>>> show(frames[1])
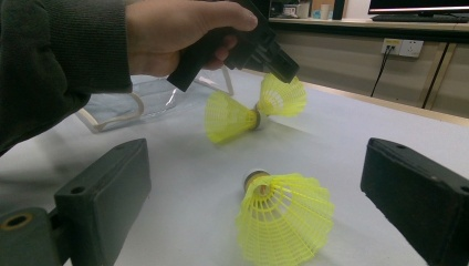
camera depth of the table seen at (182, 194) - 21.7 centimetres
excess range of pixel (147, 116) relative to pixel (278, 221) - 18.4 centimetres
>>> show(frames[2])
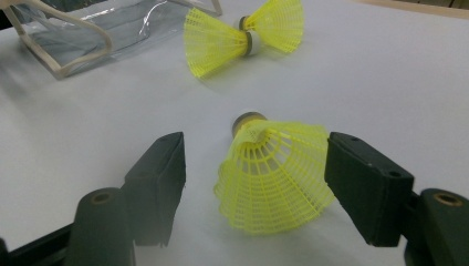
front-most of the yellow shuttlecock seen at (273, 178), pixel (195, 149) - the yellow shuttlecock seen at (273, 178)
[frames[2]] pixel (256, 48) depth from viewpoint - 26.1 centimetres
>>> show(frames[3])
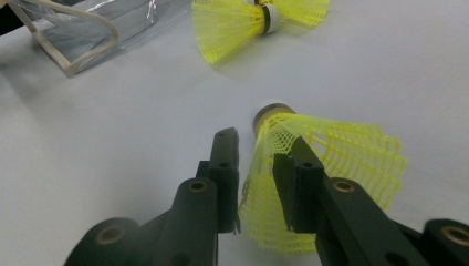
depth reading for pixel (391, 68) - 17.2 centimetres
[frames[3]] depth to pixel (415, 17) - 20.5 centimetres
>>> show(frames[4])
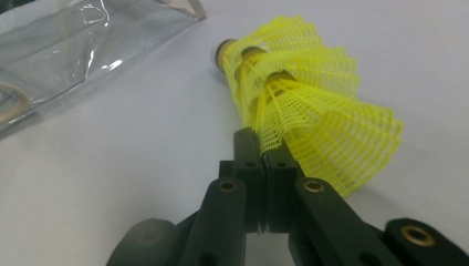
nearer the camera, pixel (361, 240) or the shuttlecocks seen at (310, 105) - pixel (361, 240)
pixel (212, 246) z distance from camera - 5.0 centimetres
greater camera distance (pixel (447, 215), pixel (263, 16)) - pixel (263, 16)
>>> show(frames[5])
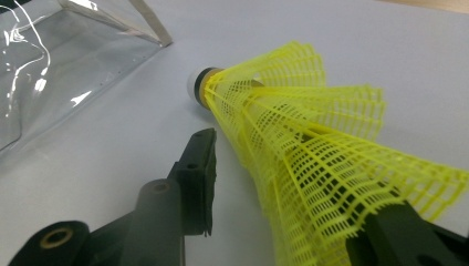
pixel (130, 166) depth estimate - 14.1 centimetres
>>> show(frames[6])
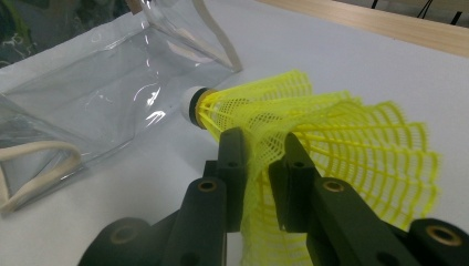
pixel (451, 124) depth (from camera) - 18.2 centimetres
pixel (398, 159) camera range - 10.6 centimetres
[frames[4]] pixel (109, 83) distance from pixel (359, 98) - 19.7 centimetres
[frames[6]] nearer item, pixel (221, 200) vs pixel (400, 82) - pixel (221, 200)
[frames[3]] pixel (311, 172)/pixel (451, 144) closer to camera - pixel (311, 172)
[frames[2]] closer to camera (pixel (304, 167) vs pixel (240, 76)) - pixel (304, 167)
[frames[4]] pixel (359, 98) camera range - 15.8 centimetres
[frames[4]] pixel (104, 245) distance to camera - 12.4 centimetres
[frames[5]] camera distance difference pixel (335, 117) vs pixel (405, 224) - 6.4 centimetres
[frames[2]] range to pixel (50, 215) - 14.9 centimetres
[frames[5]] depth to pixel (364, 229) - 5.8 centimetres
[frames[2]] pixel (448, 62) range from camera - 22.6 centimetres
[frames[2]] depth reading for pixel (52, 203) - 15.5 centimetres
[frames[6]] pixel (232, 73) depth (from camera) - 26.4 centimetres
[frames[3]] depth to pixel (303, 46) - 21.3 centimetres
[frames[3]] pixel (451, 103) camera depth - 14.2 centimetres
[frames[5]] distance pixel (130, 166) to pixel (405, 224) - 13.2 centimetres
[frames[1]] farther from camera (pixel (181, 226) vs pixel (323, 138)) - pixel (323, 138)
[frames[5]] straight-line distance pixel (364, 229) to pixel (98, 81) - 21.2 centimetres
